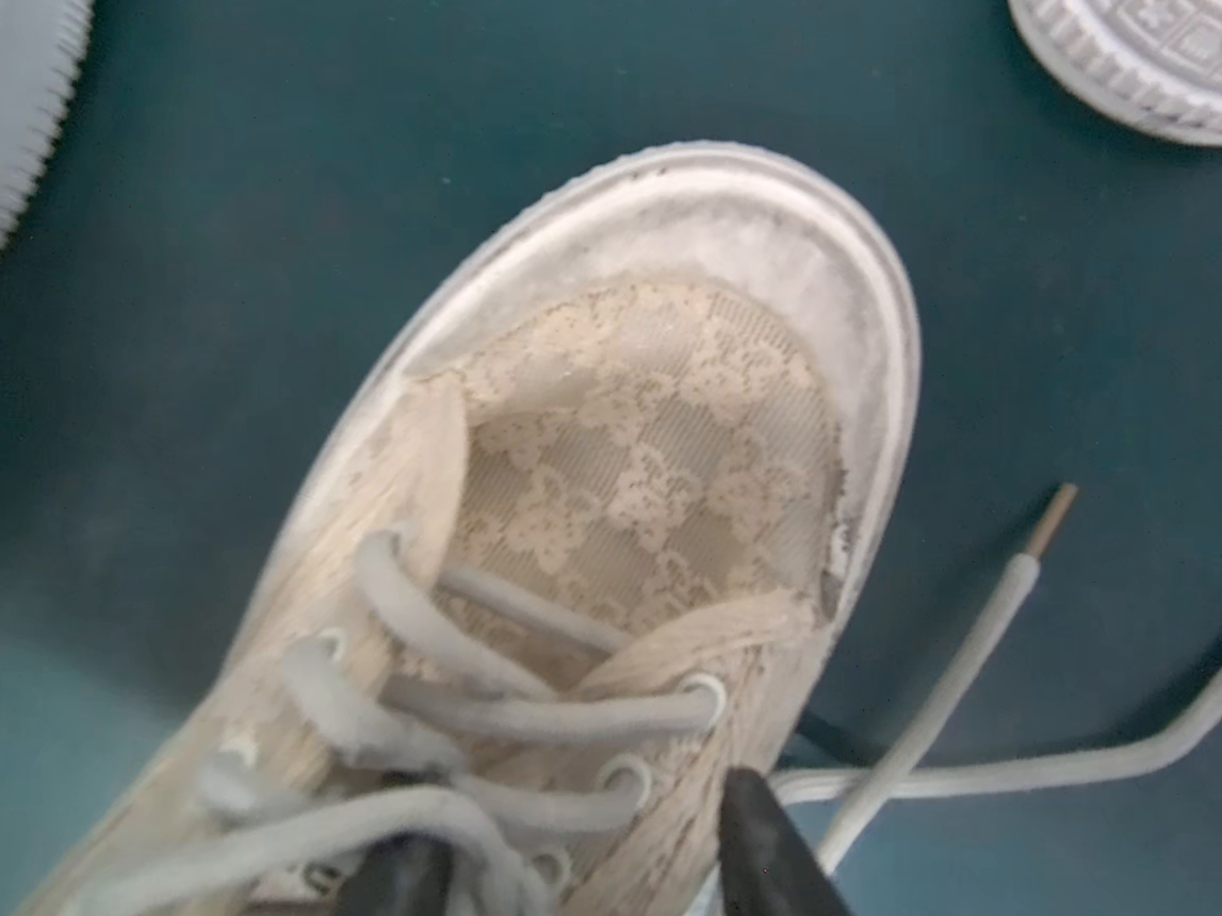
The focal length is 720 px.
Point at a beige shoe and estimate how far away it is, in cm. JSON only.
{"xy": [614, 453], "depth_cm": 13.7}
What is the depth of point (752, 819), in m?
0.09
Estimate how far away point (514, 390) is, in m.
0.14
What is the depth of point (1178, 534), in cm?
15.5
